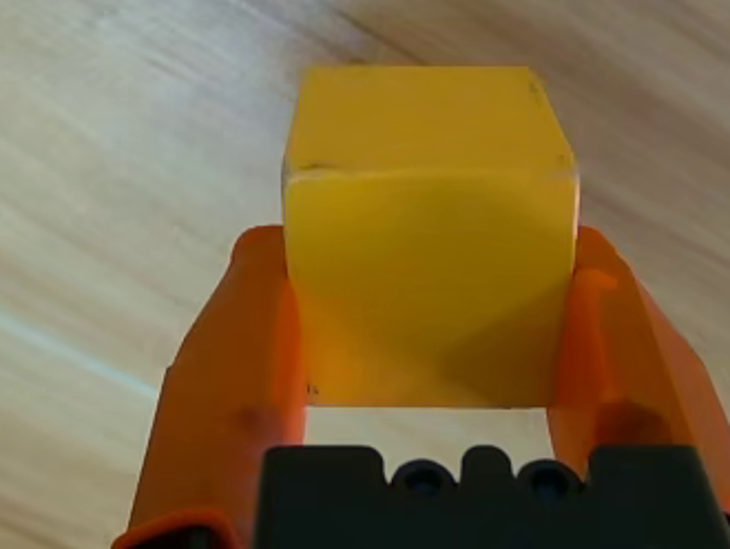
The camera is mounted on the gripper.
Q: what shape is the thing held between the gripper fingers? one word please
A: cube
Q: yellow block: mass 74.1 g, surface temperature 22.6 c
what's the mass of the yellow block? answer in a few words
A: 74.1 g
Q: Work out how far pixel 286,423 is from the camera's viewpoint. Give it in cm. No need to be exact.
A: About 11 centimetres
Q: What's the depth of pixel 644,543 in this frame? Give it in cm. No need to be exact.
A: About 7 centimetres
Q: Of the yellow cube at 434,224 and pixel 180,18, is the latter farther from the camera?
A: Yes
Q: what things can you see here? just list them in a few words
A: yellow block, orange gripper fingers, black gripper part, wood-grain surface
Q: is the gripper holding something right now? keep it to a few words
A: yes, it's holding something
